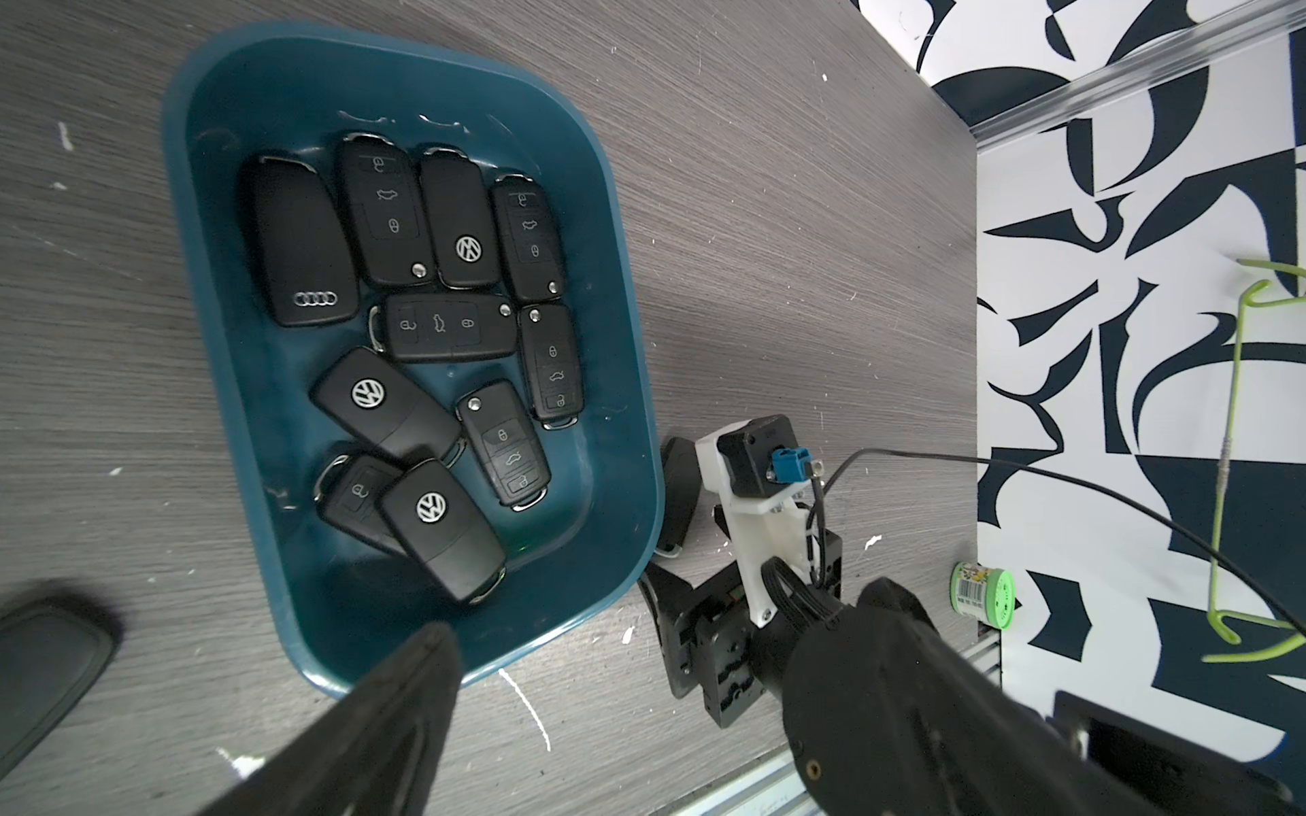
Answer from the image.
measured depth of the car key at (500, 434) - 24 cm
est. length of the car key at (500, 434) - 7 cm
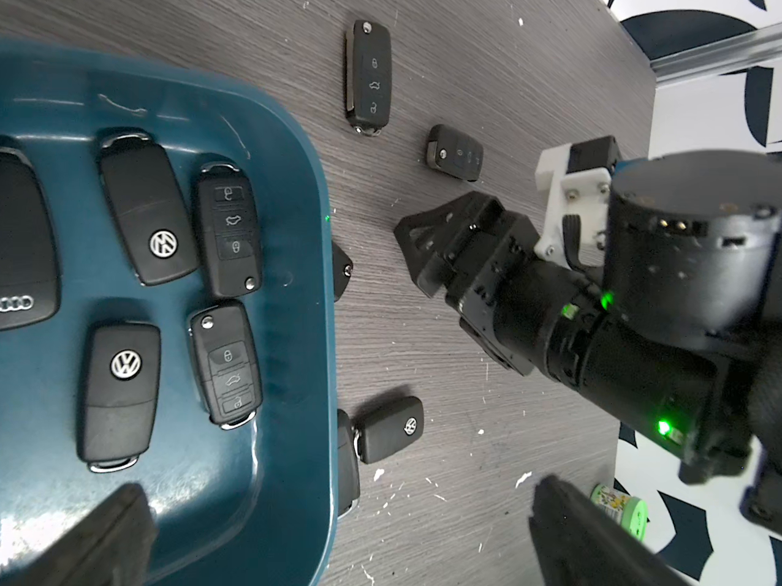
measured depth of the black car key at (222, 335) - 22 cm
est. length of the black car key at (222, 335) - 7 cm
